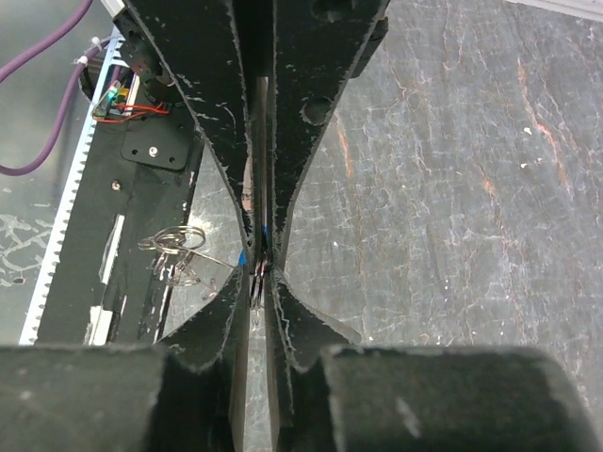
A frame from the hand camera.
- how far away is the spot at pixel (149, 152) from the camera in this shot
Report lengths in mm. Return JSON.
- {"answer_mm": 418}
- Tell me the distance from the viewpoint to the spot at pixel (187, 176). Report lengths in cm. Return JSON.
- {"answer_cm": 42.8}
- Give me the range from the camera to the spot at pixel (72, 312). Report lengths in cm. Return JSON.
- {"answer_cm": 37.6}
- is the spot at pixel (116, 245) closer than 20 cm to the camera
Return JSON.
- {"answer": false}
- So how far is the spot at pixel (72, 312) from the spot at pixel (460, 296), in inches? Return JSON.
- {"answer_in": 16.0}
